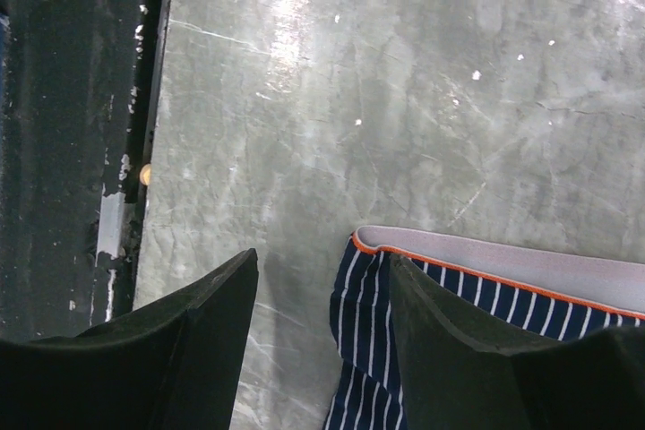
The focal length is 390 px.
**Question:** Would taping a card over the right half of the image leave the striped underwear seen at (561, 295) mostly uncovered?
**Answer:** no

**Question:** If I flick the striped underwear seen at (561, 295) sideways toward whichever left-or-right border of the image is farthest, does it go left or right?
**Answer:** left

